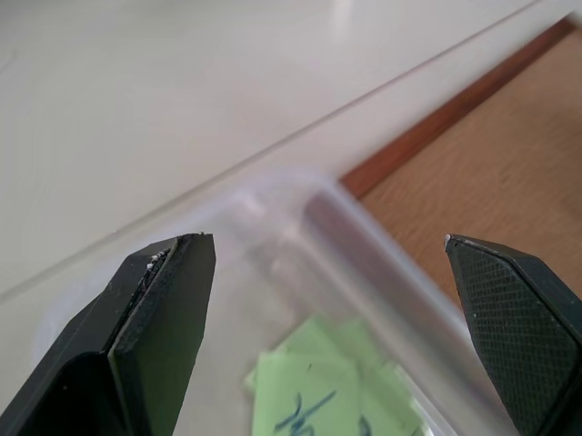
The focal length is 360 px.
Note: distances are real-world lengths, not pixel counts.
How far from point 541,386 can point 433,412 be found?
13.8cm

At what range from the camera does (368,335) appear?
0.194 m

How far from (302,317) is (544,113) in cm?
27.5

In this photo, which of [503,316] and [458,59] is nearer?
[503,316]

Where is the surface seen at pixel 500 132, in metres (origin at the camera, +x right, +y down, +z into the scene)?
(0.166, -0.070, 0.281)

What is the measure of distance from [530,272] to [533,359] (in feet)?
0.055

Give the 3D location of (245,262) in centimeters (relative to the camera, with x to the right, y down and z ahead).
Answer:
(-2.6, 2.4, 20.4)

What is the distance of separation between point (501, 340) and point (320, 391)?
0.118 meters

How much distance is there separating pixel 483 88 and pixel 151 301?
0.327 metres

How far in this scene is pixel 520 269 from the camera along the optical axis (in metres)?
0.072

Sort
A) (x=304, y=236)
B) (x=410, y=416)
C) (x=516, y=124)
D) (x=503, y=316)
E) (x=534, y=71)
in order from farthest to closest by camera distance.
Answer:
(x=534, y=71) → (x=516, y=124) → (x=304, y=236) → (x=410, y=416) → (x=503, y=316)

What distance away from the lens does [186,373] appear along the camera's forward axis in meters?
0.080

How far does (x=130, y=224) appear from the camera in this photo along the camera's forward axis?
0.205 meters

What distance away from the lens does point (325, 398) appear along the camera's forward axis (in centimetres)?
17.4

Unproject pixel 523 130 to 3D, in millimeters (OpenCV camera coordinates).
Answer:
(188, -73, 286)

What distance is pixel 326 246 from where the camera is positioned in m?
0.212

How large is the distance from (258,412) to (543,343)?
0.458 feet

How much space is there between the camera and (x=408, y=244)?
21.7 cm

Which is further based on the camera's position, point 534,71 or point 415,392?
point 534,71

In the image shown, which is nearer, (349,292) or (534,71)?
(349,292)

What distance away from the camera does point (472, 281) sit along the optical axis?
0.090 metres

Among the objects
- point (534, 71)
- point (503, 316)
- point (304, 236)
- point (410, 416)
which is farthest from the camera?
point (534, 71)

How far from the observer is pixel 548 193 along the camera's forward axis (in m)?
0.259
